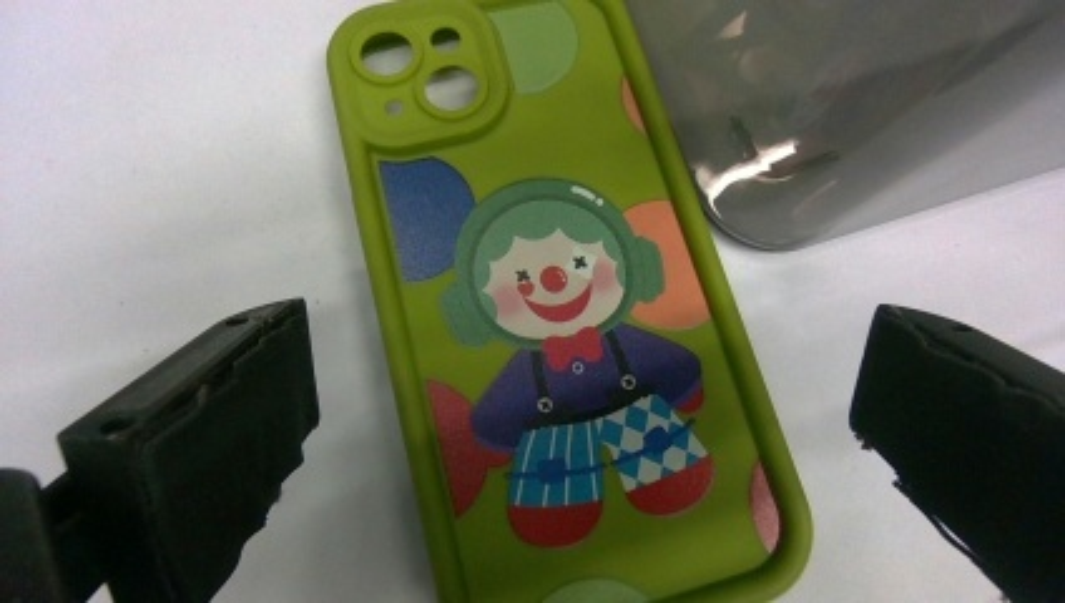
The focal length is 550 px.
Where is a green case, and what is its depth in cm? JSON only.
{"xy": [604, 471], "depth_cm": 11.0}
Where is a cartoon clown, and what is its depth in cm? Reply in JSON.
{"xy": [586, 400], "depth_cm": 11.4}
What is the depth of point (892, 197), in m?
0.118
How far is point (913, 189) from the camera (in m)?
0.114
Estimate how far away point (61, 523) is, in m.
0.056
